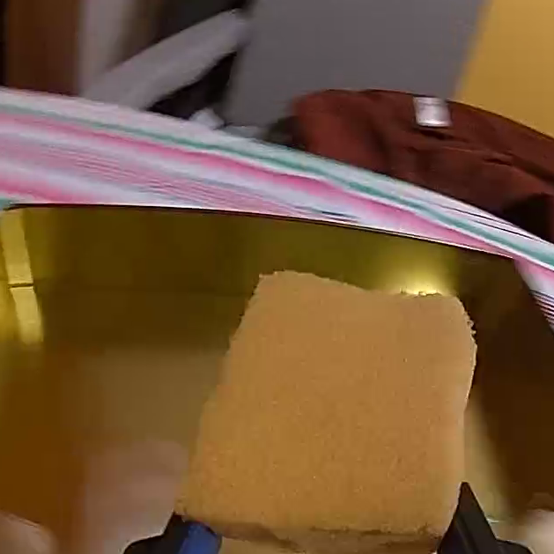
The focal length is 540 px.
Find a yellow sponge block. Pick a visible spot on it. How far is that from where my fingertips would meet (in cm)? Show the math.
Where the fingertips would meet: at (322, 492), depth ≈ 13.1 cm
Yellow sponge block: at (331, 426), depth ≈ 10.8 cm
Forward = object depth − fingertip depth = 10.8 − 13.1 = -2.3 cm
Right of the fingertips ≈ 0.2 cm
Down from the fingertips ≈ -2.0 cm
Total distance = √(forward² + right² + down²) = √((-2.3)² + 0.2² + (-2.0)²) = 3.1 cm
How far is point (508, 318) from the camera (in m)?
0.29
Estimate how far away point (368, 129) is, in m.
0.76
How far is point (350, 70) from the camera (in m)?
0.82
